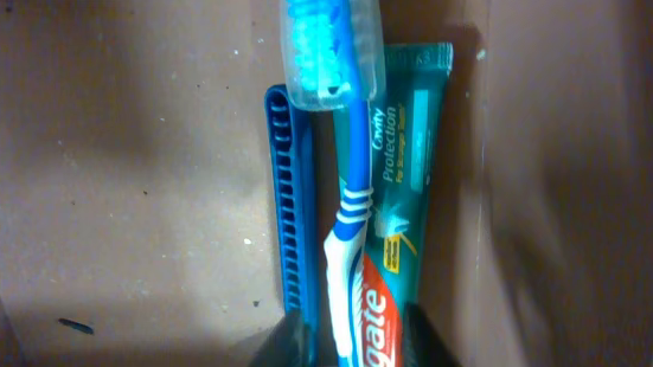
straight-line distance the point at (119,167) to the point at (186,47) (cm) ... 5.0
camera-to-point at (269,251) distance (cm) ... 14.1
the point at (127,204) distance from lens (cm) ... 14.2
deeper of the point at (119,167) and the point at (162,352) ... point at (162,352)
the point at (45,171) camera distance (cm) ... 14.2
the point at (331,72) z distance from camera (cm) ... 8.9
